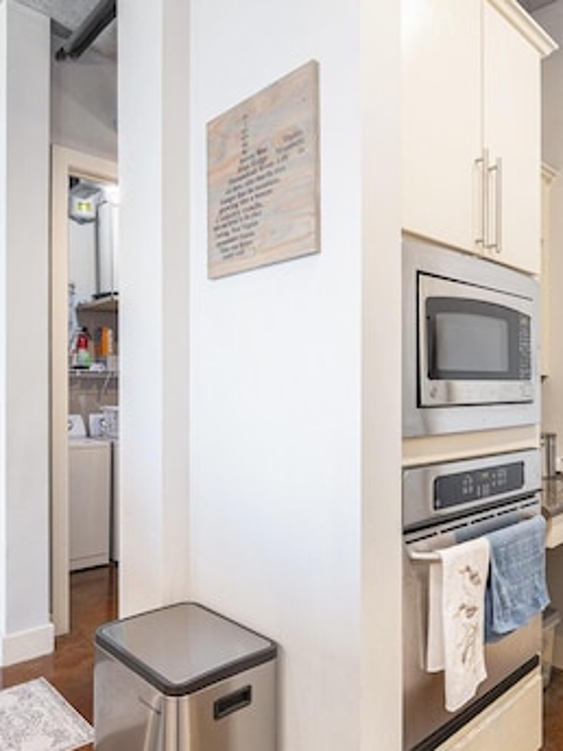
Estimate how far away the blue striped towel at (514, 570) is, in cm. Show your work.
Edge pixels: (516, 523), (516, 630)
Actual size ≈ 30.9 cm
Size in the image = 630 - 523 = 107 px
Focal length ≈ 580 px
Distance = focal length * actual size / size in the image = 580 * 30.9 / 107 = 167.5 cm
